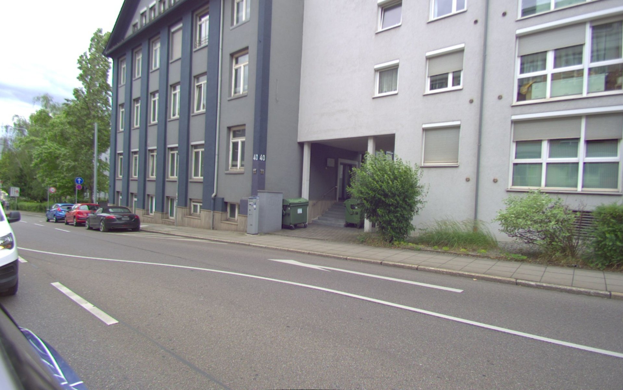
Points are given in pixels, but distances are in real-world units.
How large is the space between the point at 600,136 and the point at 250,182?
12.9 metres

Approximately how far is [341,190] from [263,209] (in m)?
7.50

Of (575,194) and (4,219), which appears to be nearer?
(4,219)

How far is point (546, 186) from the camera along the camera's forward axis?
10193 millimetres

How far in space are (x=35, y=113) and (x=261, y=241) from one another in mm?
58194

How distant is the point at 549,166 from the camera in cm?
1017

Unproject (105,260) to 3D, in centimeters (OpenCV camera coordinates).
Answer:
(-520, 166, 836)

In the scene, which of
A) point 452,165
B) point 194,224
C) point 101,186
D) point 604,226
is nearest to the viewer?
point 604,226

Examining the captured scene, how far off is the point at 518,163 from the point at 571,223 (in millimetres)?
3948

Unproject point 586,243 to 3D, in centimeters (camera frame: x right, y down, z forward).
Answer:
(671, 115, 777)

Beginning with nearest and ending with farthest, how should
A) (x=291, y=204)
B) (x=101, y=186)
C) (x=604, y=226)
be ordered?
(x=604, y=226), (x=291, y=204), (x=101, y=186)

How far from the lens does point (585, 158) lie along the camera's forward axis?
9.56m

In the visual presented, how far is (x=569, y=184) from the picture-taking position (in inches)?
388

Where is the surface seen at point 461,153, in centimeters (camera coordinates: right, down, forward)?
(559, -141, 1166)

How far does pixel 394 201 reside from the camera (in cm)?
1036

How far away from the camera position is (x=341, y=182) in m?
20.7

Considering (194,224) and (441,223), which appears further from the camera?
(194,224)

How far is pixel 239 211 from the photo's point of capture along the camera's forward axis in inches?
656

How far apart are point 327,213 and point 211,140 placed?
24.8ft

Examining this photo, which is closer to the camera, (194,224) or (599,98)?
(599,98)

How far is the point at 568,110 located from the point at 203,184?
16.1 m

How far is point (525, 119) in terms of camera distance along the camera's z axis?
1054 cm

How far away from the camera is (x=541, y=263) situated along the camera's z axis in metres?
7.82
